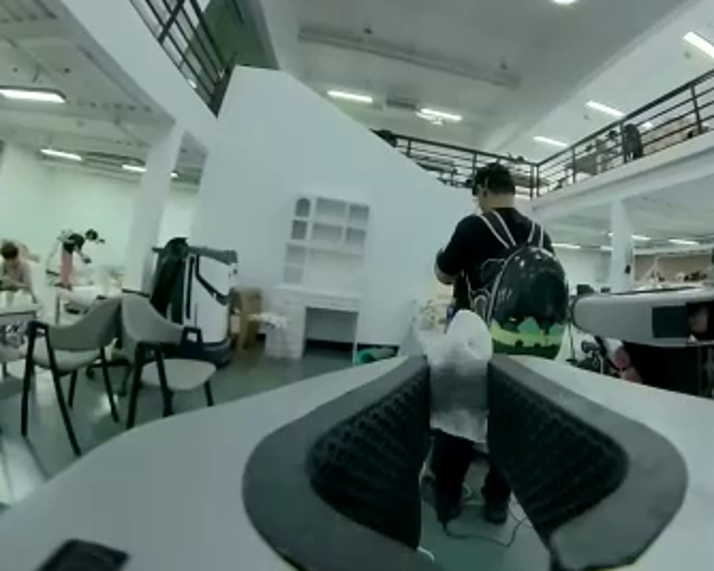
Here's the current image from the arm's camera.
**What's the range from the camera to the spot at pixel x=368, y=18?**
20.9 feet

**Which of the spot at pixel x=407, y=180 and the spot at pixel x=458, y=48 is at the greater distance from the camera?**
the spot at pixel x=458, y=48

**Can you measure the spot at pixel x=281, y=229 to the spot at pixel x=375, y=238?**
4.8 feet

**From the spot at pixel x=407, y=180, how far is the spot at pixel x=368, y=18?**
16.1 feet

